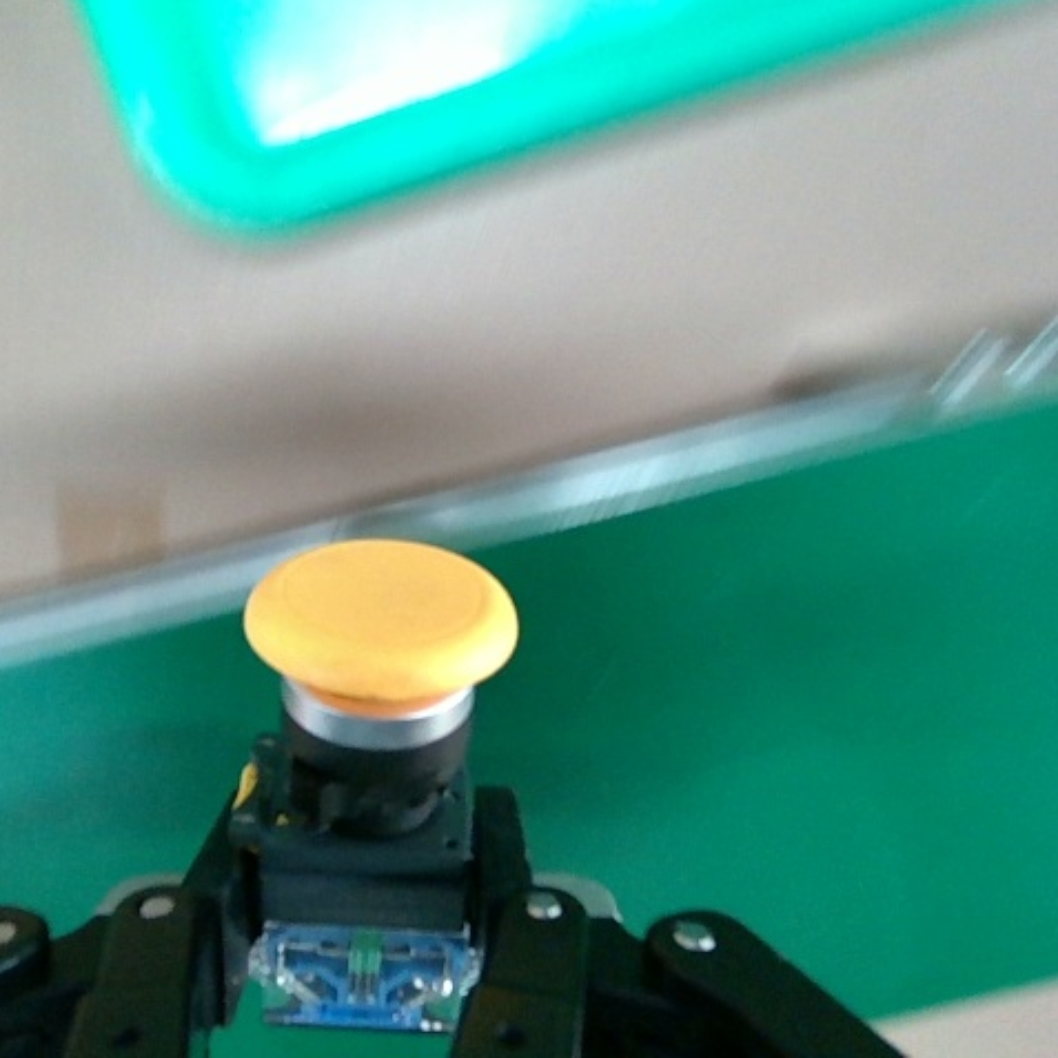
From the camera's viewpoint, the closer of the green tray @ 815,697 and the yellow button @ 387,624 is the yellow button.
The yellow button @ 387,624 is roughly 0.039 meters across.
